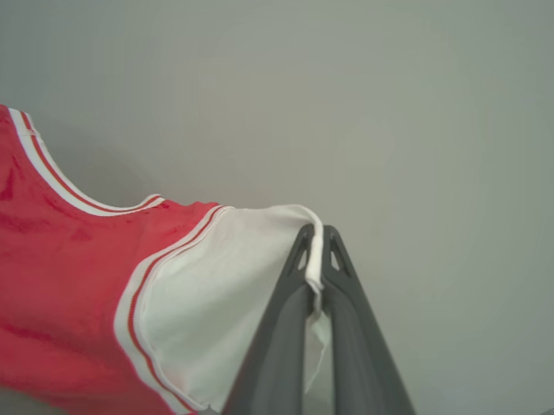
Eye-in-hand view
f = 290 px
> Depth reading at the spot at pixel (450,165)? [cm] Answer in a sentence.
It's 27.5 centimetres away.
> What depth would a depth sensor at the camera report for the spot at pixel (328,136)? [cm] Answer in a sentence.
That's 29.5 centimetres.
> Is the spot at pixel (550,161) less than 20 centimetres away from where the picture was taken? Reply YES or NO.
NO
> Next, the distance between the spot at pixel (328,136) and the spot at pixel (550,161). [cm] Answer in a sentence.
The distance is about 22.5 centimetres.
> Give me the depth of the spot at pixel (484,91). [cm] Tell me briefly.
24.9 centimetres or so.
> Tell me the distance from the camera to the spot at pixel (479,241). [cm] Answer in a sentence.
I'd estimate 29.3 centimetres.
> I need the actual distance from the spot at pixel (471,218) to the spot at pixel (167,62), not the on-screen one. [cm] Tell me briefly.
Roughly 36.3 centimetres.
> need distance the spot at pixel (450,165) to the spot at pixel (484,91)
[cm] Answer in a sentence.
That's roughly 7.6 centimetres.
